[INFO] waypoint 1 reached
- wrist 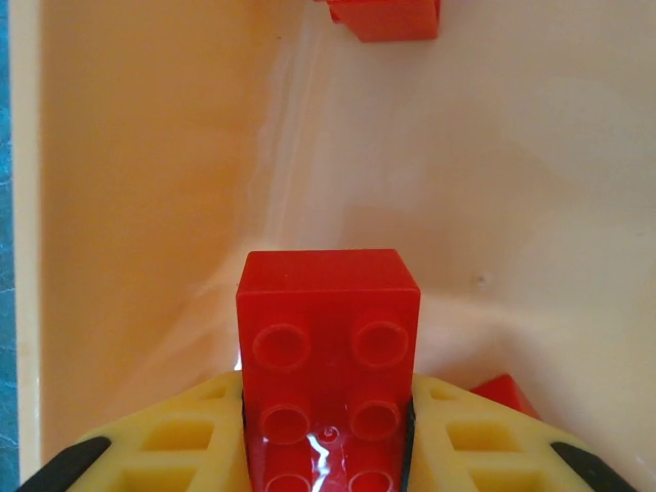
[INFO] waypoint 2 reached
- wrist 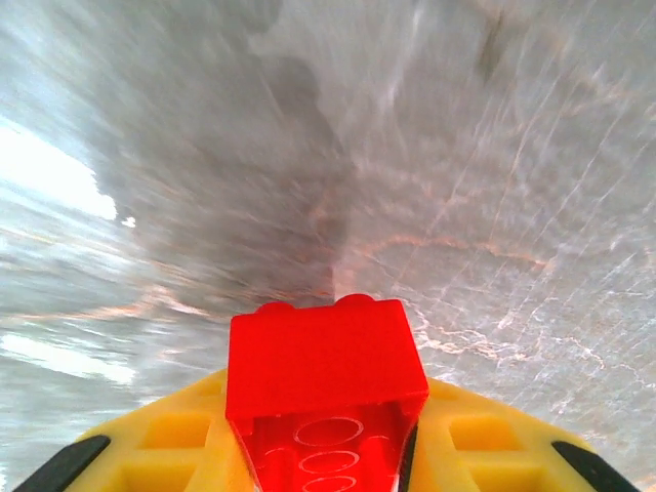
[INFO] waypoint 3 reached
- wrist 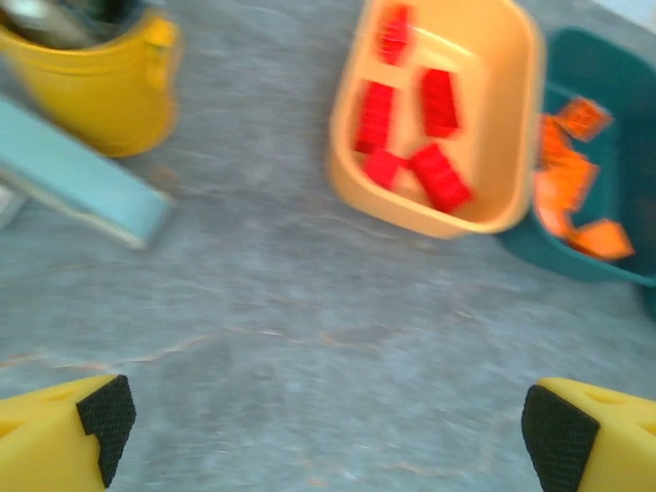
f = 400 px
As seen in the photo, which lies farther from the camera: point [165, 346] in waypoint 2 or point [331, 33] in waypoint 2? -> Point [165, 346] in waypoint 2 is deeper.
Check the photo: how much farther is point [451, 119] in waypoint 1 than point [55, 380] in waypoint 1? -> Approximately 1.0 inches.
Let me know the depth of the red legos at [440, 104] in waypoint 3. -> It's roughly 14.8 inches from the lens.
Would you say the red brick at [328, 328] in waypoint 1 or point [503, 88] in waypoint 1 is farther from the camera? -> Looks like point [503, 88] in waypoint 1.
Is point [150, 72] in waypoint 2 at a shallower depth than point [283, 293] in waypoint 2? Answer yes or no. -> Yes.
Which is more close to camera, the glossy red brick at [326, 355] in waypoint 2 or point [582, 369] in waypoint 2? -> Should be the glossy red brick at [326, 355] in waypoint 2.
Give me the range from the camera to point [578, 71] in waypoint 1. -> Somewhere near 3.6 inches.
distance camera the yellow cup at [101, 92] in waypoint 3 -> Looks like 9.4 inches.
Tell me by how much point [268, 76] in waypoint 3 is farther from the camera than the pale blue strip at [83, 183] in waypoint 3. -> Close to 4.5 inches.
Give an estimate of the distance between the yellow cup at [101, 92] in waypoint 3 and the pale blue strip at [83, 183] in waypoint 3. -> About 2.2 inches apart.
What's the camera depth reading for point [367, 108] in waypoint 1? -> It's roughly 4.1 inches from the lens.
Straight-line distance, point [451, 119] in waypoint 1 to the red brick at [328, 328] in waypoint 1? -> About 2.5 inches, straight-line.
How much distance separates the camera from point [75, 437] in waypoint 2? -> Around 4.5 inches.
